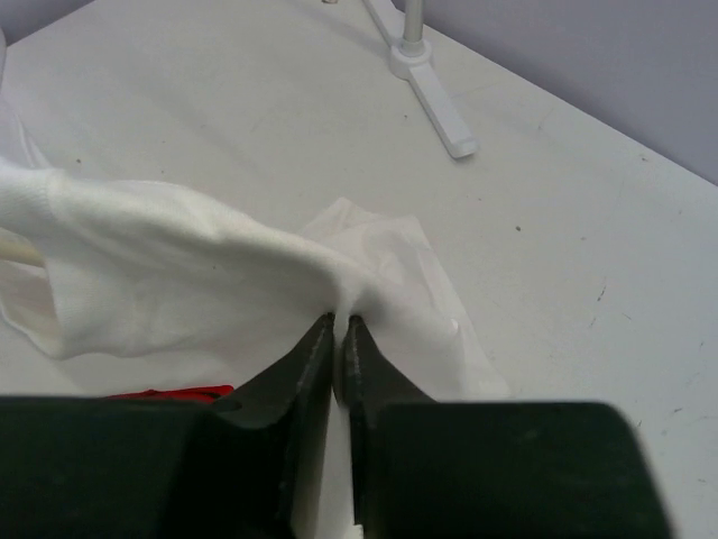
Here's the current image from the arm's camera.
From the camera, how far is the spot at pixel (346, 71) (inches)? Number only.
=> 23.8
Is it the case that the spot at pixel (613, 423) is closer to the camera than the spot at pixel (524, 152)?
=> yes
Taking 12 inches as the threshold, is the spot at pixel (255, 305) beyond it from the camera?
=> no
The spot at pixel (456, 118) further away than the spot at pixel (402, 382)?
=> yes
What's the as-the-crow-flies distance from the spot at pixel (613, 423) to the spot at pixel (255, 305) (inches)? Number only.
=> 5.6
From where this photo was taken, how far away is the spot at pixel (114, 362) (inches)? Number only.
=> 16.6
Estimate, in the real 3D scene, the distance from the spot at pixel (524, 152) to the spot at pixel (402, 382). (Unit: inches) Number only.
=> 20.9
